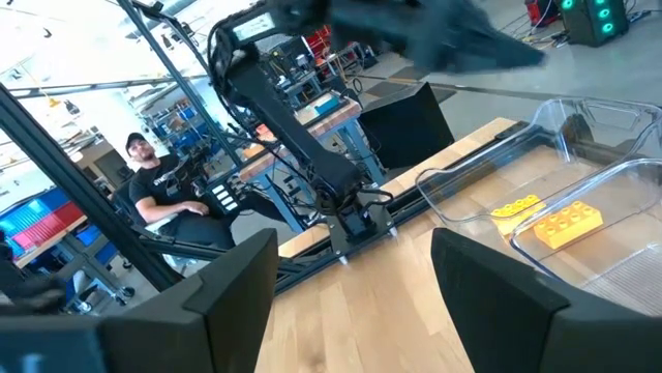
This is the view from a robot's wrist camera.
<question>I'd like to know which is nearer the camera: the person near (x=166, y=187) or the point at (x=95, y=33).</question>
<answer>The person near (x=166, y=187), it seems.</answer>
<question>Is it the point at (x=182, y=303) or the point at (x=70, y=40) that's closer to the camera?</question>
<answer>Closer: the point at (x=182, y=303)</answer>
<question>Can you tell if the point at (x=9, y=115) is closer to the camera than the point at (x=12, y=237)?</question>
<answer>yes</answer>
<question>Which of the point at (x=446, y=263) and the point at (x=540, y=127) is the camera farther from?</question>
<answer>That's the point at (x=540, y=127).</answer>
